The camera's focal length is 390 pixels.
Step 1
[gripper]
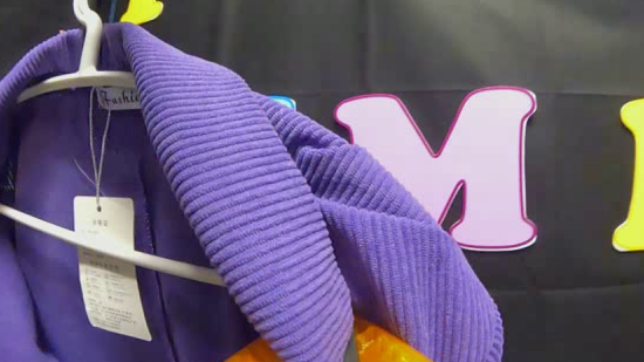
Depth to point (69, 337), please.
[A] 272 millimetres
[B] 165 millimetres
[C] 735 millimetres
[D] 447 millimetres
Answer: B
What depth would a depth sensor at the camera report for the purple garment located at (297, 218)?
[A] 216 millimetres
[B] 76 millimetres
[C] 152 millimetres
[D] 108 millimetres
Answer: D
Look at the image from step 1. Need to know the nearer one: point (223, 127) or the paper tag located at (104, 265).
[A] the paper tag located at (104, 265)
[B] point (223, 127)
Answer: B
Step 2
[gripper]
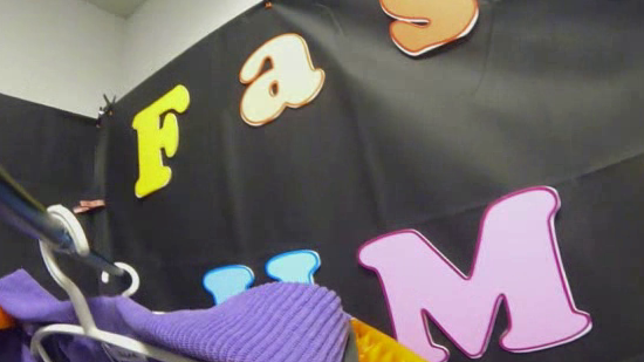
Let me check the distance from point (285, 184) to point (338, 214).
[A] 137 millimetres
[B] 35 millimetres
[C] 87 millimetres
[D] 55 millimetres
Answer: A
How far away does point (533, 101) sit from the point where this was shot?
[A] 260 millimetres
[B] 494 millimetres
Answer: B
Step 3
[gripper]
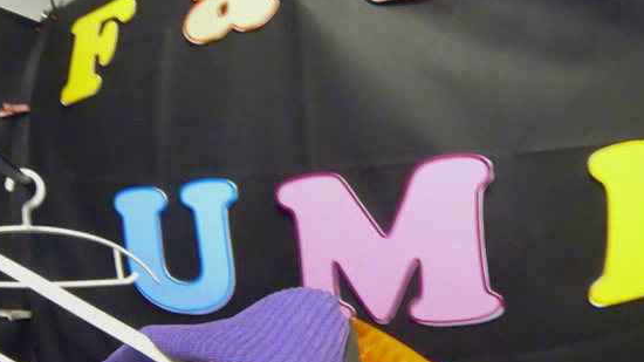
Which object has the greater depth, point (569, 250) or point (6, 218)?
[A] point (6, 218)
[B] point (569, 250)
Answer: A
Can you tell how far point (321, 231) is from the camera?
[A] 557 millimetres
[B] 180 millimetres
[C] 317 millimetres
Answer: A
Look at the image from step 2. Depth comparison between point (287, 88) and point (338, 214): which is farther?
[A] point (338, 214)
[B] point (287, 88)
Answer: B
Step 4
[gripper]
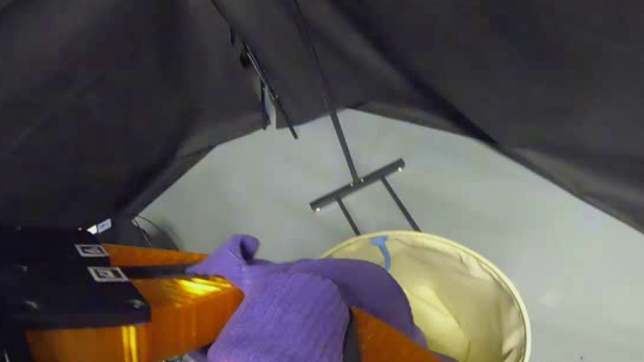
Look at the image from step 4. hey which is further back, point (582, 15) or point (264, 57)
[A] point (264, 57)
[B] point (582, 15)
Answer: A
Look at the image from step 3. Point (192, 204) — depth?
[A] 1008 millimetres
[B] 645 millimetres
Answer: B
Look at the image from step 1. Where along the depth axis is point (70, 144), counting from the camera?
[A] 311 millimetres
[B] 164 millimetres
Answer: B
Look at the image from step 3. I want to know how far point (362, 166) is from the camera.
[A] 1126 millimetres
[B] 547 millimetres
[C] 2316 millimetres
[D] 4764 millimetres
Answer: B
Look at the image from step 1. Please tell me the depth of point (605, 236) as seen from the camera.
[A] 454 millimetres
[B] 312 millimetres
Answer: A
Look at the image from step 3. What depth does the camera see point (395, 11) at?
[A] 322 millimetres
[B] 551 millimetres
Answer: B
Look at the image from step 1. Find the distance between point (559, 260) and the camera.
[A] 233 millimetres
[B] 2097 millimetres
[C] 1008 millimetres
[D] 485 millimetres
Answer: D
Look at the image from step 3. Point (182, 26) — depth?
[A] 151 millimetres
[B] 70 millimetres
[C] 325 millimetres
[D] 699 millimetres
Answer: D
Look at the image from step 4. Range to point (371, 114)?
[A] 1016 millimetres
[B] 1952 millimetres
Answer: A
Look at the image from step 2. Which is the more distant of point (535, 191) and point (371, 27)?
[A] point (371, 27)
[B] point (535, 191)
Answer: A
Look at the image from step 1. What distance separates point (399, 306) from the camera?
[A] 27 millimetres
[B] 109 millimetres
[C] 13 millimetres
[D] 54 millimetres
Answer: B
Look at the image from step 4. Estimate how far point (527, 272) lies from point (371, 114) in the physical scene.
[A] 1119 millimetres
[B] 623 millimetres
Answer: B
